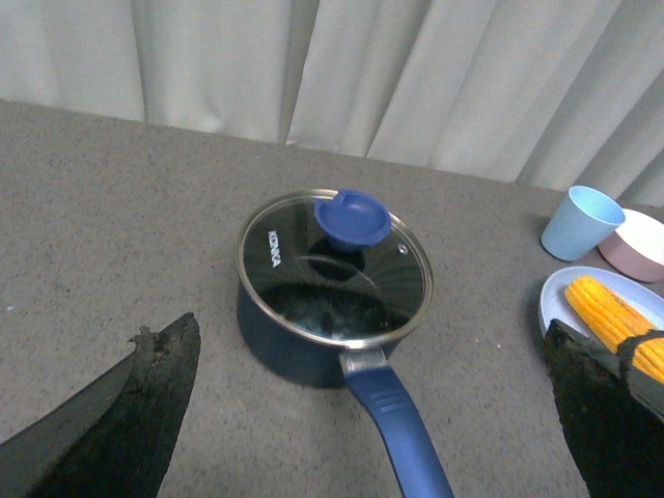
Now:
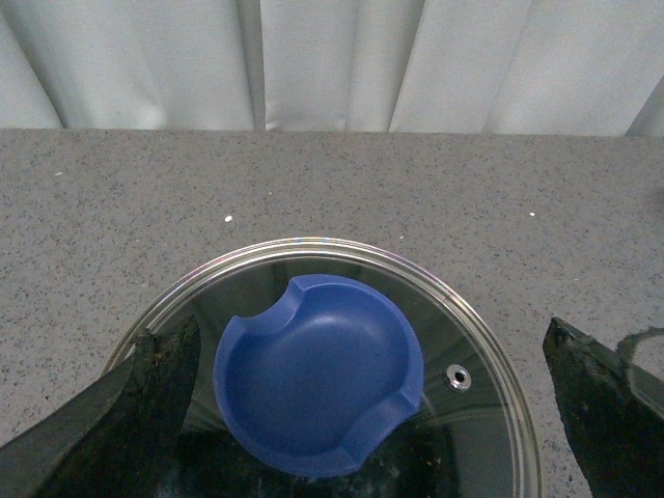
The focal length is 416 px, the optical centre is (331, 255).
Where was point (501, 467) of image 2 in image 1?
[417, 286]
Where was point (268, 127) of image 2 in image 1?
[288, 142]
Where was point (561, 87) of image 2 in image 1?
[475, 145]
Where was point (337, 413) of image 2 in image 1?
[359, 233]
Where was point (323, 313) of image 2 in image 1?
[352, 204]
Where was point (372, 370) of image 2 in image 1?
[371, 224]
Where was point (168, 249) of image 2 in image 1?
[228, 204]
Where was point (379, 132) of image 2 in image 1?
[360, 157]
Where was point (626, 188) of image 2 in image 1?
[509, 211]
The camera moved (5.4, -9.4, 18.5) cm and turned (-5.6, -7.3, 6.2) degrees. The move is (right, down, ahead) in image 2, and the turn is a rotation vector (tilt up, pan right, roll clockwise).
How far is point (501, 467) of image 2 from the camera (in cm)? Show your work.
Match in image 1: (417, 286)
Lens distortion: small
Without the rotation = (417, 286) rotated by (5.6, 7.3, -6.2) degrees = (475, 233)
Shift in y = 233 - 467 = -234 px
Pixels from centre = 233 - 255 = -22 px
Depth = (focal length * move down - pixels from centre * move ahead) / shift = (416 * (-9.4) - (-22) * 18.5) / (-234) = (-3910.4 - (-407)) / (-234) = -3503.4 / (-234) = 15.0 cm
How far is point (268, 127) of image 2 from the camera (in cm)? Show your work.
Match in image 1: (288, 142)
Lens distortion: small
Without the rotation = (288, 142) rotated by (5.6, 7.3, -6.2) degrees = (326, 101)
Shift in x = 326 - 268 = 58 px
Pixels from centre = 326 - 331 = -5 px
Depth = (focal length * move right - pixels from centre * move ahead) / shift = (416 * 5.4 - (-5) * 18.5) / 58 = (2246.4 - (-92.5)) / 58 = 2338.9 / 58 = 40.3 cm
